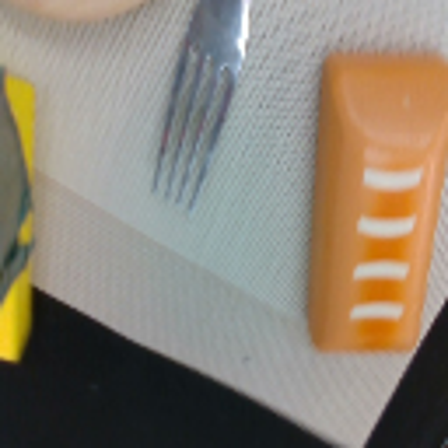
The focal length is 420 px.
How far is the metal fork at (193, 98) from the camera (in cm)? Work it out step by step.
Actual span: about 2.1 cm
Edge pixels: (173, 94), (224, 106)
Span in the image = sqrt((224 - 173)^2 + (106 - 94)^2) = 52 px
Distance from the camera = focal length * actual span / span in the image = 420 * 2.1 / 52 = 17.0 cm
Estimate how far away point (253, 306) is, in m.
0.21
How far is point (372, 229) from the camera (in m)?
0.17
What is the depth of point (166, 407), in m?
0.23
